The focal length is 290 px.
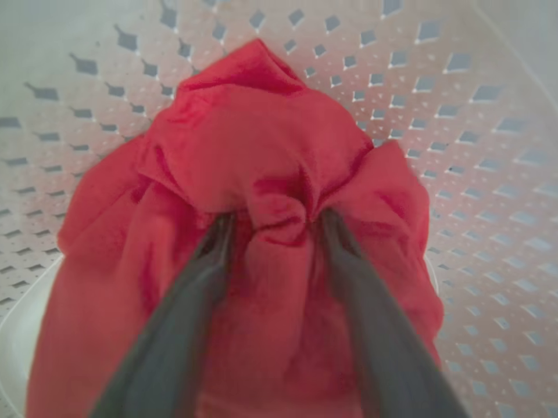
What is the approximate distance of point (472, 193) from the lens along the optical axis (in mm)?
135

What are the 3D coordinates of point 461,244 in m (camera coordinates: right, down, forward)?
(0.103, 0.020, 0.160)

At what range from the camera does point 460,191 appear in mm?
140

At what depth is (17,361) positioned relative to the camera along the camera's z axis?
0.169 metres

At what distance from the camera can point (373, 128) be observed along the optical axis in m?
0.147

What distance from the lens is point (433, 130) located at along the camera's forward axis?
124 millimetres

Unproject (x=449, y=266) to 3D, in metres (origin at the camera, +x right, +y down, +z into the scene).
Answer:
(0.106, 0.036, 0.176)

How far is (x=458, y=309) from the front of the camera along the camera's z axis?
6.67 inches

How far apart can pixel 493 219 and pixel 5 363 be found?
27.5cm

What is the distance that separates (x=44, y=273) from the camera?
0.554 feet

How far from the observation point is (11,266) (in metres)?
0.145
